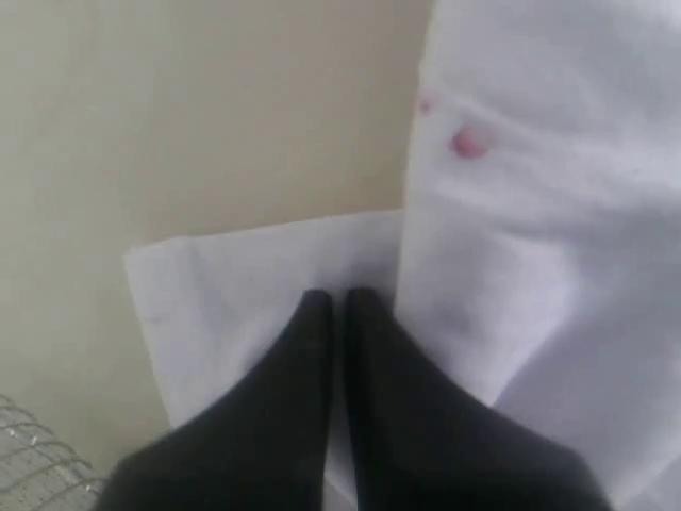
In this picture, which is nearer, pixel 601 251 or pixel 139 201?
pixel 601 251

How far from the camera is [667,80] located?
10.0 centimetres

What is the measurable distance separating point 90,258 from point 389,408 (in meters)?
0.10

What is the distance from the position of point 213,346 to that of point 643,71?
117 mm

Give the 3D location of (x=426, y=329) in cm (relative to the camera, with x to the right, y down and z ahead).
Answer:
(2.0, 2.3, 12.0)

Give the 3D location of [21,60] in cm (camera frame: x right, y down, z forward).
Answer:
(-8.3, -4.5, 13.9)

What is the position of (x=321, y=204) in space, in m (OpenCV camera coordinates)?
(-0.004, -0.006, 0.127)

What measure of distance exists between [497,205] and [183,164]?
3.05 inches

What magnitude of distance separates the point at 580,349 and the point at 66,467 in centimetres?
15.0

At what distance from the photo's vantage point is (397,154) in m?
0.12

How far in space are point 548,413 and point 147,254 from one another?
107 millimetres

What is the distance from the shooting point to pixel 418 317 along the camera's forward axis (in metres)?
0.12

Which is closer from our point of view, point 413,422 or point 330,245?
point 413,422

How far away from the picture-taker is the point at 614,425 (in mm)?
116

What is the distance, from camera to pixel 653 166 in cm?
10.4

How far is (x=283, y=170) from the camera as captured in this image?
0.13 metres

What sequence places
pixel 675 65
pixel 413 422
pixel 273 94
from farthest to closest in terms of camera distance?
pixel 273 94 → pixel 675 65 → pixel 413 422

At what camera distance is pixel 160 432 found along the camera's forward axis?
0.492 ft

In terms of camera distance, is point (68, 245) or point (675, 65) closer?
point (675, 65)

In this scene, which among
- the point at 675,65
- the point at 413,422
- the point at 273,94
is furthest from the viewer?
the point at 273,94

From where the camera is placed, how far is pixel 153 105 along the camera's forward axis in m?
0.13

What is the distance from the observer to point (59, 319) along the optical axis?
0.15 m
